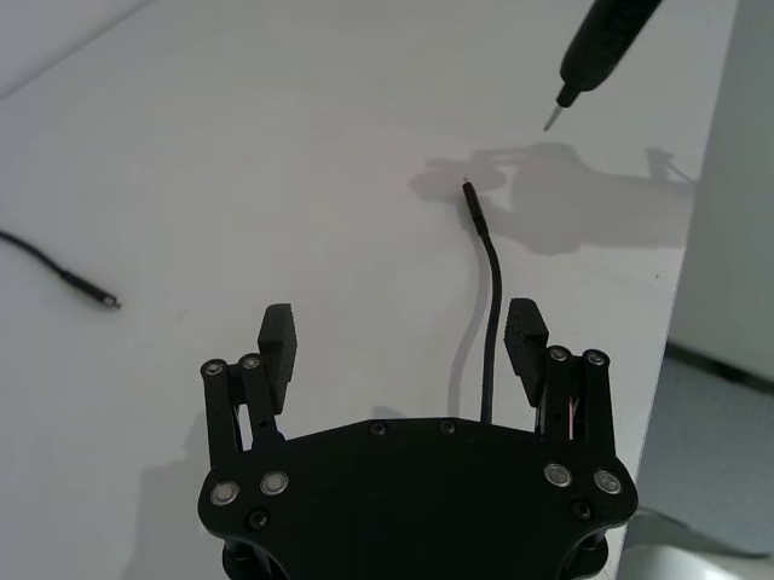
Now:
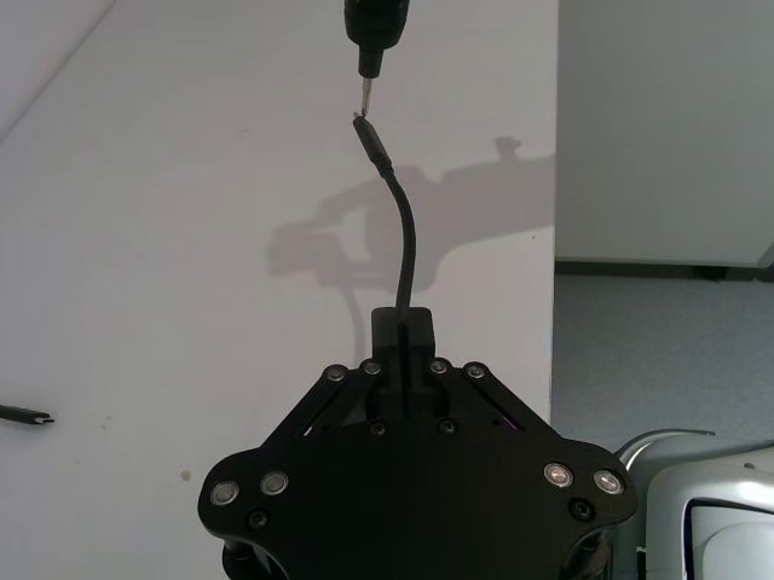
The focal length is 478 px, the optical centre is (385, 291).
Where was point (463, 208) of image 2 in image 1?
[595, 212]
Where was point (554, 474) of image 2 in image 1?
on the gripper
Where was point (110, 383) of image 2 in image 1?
[189, 282]
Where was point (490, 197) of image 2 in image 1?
[625, 209]
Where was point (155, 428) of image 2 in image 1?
[227, 340]
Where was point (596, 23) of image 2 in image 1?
[730, 73]
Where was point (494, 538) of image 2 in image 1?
on the gripper
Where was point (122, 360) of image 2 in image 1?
[207, 262]
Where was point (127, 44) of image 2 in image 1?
out of view
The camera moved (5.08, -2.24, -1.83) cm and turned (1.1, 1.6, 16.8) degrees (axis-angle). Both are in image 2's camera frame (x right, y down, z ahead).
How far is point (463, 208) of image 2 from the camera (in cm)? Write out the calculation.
In image 1: (595, 212)
Lens distortion: small
Corrected for the turn = (595, 212) rotated by (-1.1, -1.6, -16.8) degrees = (549, 168)
Parallax in x = 549 - 463 = 86 px
Pixels from centre = 549 - 385 = 164 px
Depth = (focal length * move right - pixels from centre * move ahead) / parallax = (478 * 5.08 - 164 * (-1.83)) / 86 = (2428.24 - (-300.12)) / 86 = 2728.36 / 86 = 31.7 cm
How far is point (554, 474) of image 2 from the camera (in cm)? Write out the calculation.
In image 1: it moves with the camera, so can't triangulate
Estimated depth ≈ 10.5 cm
